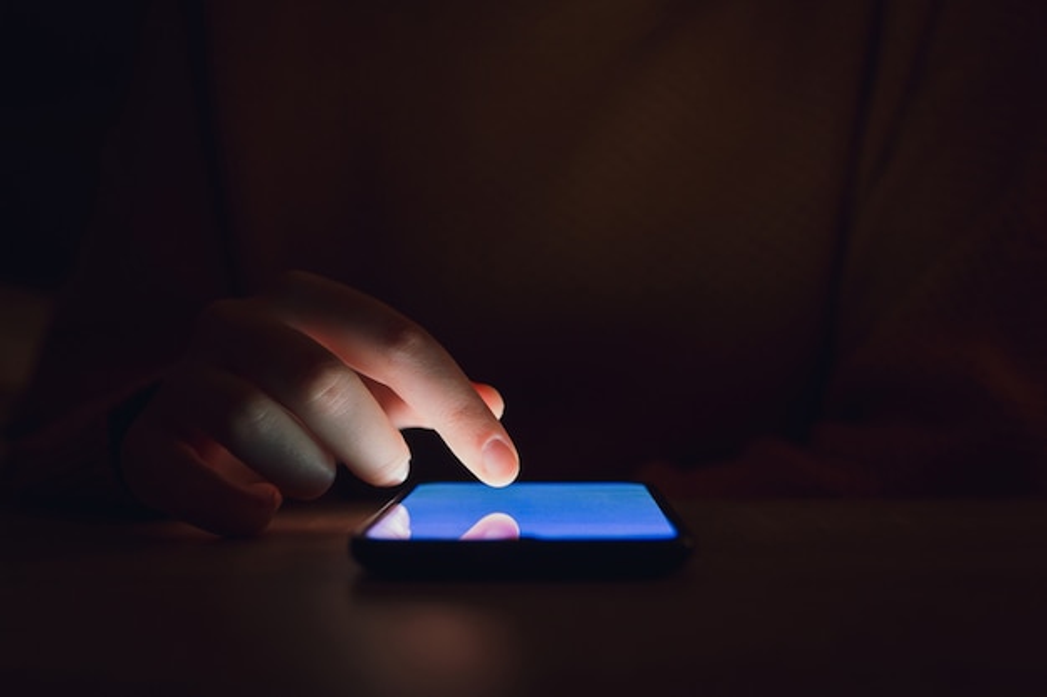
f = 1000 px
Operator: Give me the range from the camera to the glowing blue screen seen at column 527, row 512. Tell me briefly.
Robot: Somewhere near 238mm.
